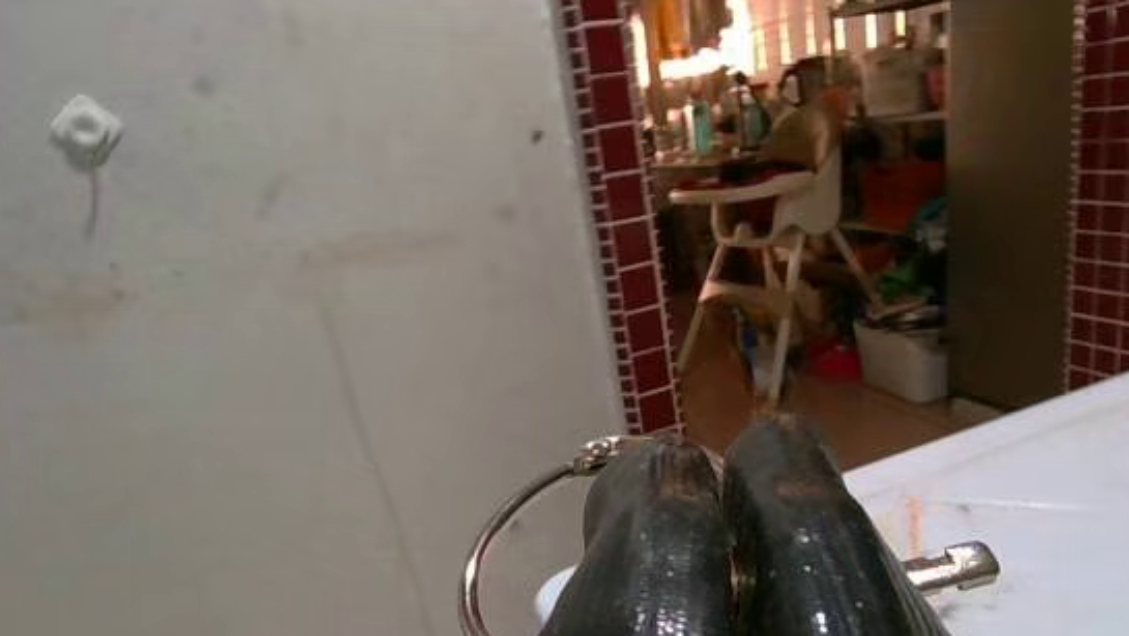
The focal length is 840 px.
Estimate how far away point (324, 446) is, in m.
0.890
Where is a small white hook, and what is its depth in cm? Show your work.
Pixel: (83, 131)
Opposite edges: (67, 158), (102, 107)
Apparent size = sqrt((102 - 67)^2 + (158 - 107)^2) = 62 px
True size: about 5.8 cm
Distance from the camera = focal length * true size / apparent size = 840 * 5.8 / 62 = 78.6 cm
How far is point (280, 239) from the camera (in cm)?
84.0
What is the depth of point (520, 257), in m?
0.920
